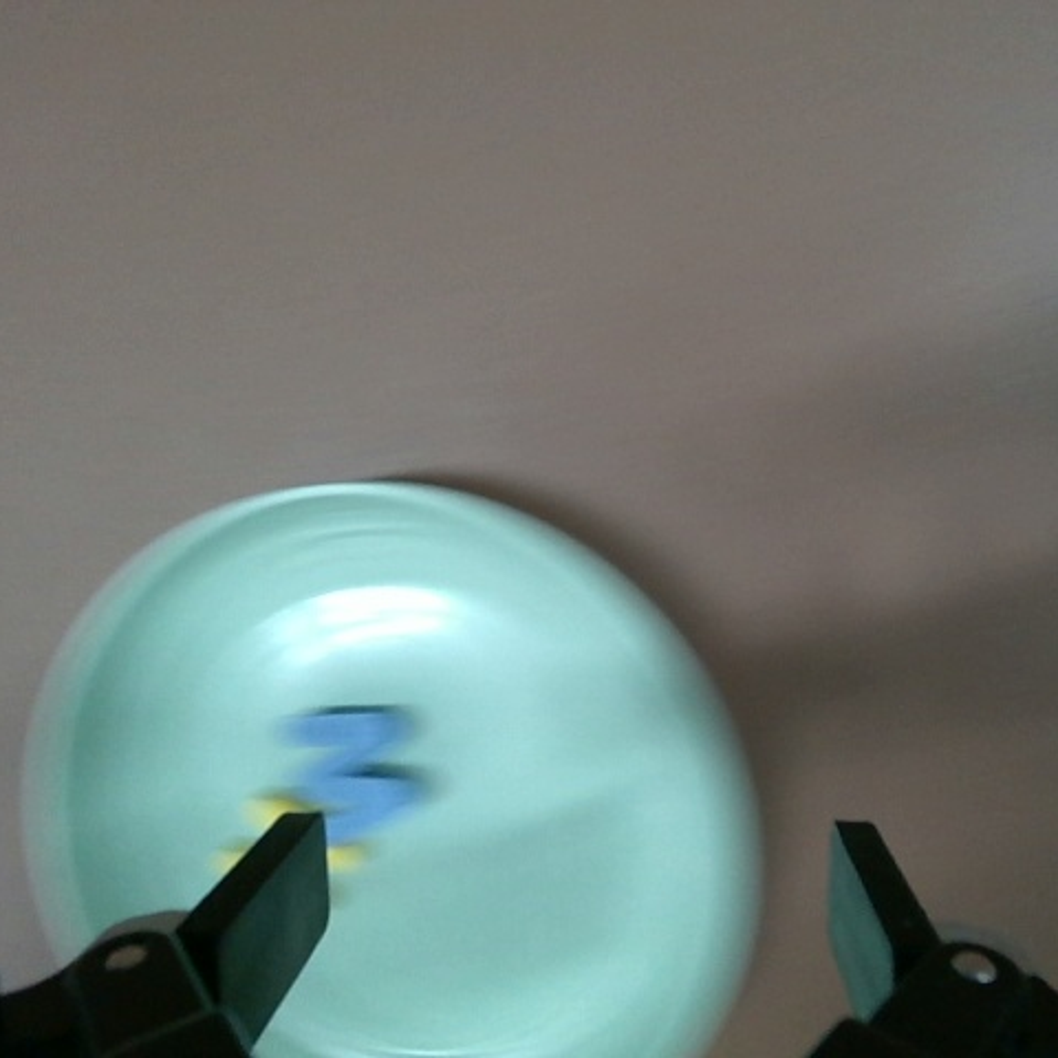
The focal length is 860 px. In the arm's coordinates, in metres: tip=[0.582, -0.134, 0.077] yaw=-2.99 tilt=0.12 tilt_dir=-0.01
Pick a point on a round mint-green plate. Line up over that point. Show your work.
Round mint-green plate: at (560, 748)
Going straight down, the gripper lands at: (626, 748)
Error right in the image ≈ -0.020 m
Error up in the image ≈ -0.002 m
Image right, in the arm's axes = (cos(yaw), sin(yaw)) = (cos(-2.99), sin(-2.99)) = (-0.989, -0.151)
Image up, in the arm's axes = (-sin(yaw), cos(yaw)) = (0.151, -0.989)
Move = error right × image right + error up × image up = -0.020 × (-0.989, -0.151) + (-0.002) × (0.151, -0.989) = (0.019, 0.005) m
Target = tip + move = (0.582, -0.134) + (0.019, 0.005) = (0.601, -0.129) m
Distance to move = √(0.019² + 0.005²) = 0.01965 m
Lined up before moving (within 0.02 m)? 0.01965 < 0.02, so yes
